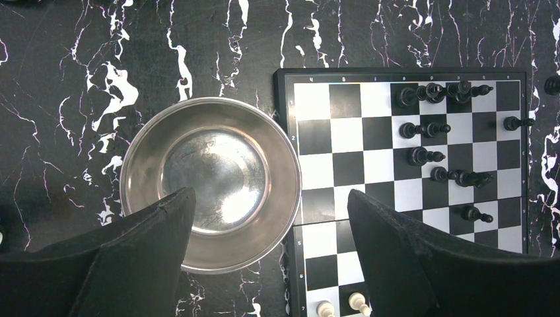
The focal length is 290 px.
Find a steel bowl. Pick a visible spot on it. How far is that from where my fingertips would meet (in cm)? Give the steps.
Where the fingertips would meet: pixel (270, 195), depth ≈ 14.9 cm
Steel bowl: pixel (210, 146), depth ≈ 25.5 cm
Ahead = object depth - fingertip depth = 25.5 - 14.9 = 10.6 cm
Right of the fingertips ≈ -5.4 cm
Down from the fingertips ≈ -3.1 cm
Distance = sqrt(ahead^2 + right^2 + down^2) = sqrt(10.6^2 + (-5.4)^2 + (-3.1)^2) = 12.3 cm
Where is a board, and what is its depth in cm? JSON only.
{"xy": [343, 117], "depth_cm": 26.6}
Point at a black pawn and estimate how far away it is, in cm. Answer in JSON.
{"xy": [512, 122], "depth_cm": 30.1}
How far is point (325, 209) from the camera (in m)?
0.267
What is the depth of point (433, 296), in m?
0.070
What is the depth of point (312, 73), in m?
0.259
